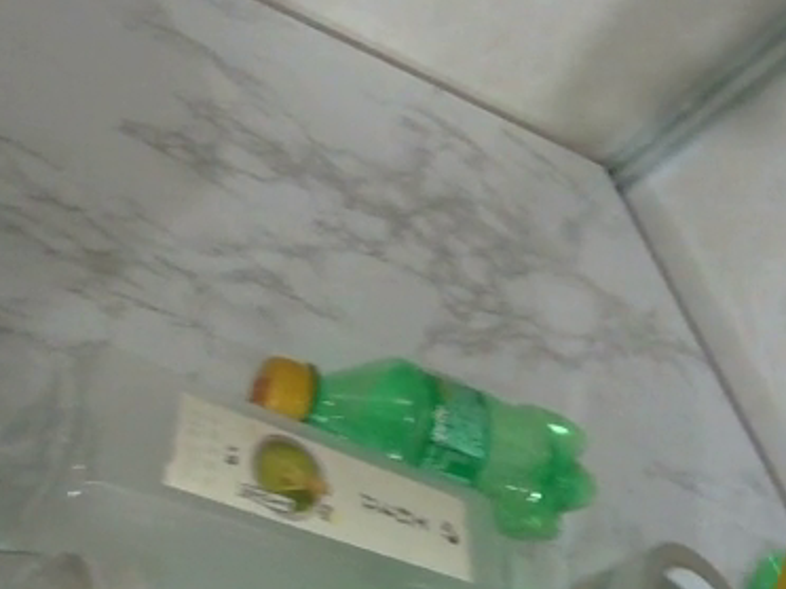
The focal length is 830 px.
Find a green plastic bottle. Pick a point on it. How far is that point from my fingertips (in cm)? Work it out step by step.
Where the fingertips would meet: at (360, 566), depth: about 9.5 cm
Green plastic bottle: at (512, 450), depth: about 35.9 cm
Ahead = object depth - fingertip depth = 35.9 - 9.5 = 26.4 cm
Right of the fingertips: about 6.9 cm
Down from the fingertips: about 3.2 cm
Straight-line distance = sqrt(ahead^2 + right^2 + down^2) = sqrt(26.4^2 + 6.9^2 + 3.2^2) = 27.5 cm
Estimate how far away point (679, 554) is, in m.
0.420
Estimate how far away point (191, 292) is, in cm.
37.0
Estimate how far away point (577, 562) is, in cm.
44.4
